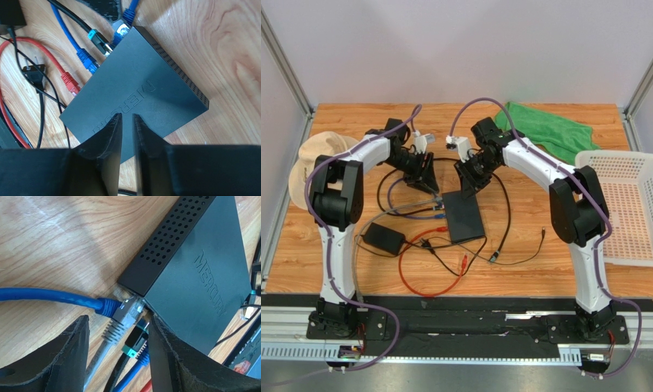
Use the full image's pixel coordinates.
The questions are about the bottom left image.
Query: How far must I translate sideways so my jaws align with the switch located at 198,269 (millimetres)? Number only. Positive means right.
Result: +57
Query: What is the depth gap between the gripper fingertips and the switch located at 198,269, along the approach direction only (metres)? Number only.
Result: 0.054
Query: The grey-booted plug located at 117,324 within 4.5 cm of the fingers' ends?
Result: yes
